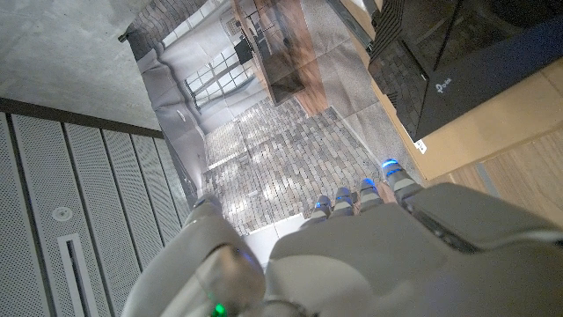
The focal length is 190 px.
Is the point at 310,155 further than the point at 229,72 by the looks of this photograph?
No

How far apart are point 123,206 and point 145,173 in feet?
1.065

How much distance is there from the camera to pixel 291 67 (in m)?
0.705

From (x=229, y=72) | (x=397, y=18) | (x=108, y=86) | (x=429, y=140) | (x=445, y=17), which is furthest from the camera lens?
(x=108, y=86)

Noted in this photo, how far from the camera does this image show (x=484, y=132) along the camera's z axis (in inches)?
7.26

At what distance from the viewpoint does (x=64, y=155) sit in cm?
114.0

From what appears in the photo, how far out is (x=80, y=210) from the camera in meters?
1.101

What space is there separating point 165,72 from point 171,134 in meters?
0.252

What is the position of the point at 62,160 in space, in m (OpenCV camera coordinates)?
(-1.264, -0.039, 1.123)

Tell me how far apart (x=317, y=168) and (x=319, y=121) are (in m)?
0.152

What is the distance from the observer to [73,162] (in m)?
1.165

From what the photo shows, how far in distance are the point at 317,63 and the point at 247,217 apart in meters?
0.583

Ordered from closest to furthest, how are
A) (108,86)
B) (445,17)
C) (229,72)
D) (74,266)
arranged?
(445,17) → (229,72) → (74,266) → (108,86)

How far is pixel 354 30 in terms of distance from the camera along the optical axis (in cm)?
29.9

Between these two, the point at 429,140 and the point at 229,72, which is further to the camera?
the point at 229,72

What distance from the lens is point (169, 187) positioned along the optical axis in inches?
67.24

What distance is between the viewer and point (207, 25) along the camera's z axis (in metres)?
0.788

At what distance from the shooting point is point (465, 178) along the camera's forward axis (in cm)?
35.1

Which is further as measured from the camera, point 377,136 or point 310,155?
point 310,155

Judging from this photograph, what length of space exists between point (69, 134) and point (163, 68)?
34.49 inches

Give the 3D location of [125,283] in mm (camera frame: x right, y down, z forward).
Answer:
(-927, 623, 1151)

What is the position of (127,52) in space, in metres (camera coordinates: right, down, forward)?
(-0.836, -0.575, 1.055)

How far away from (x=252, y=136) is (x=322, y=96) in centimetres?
29.2
